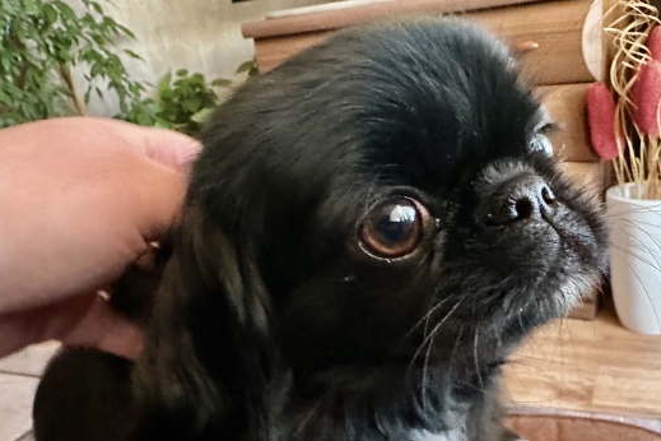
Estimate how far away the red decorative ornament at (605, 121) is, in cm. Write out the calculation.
Endpoints: (596, 81), (608, 160)
Actual span: about 6.4 cm
Span in pixels = sqrt((608 - 596)^2 + (160 - 81)^2) = 80 px
Focal length: about 680 px
Distance = focal length * actual span / span in pixels = 680 * 6.4 / 80 = 54.4 cm
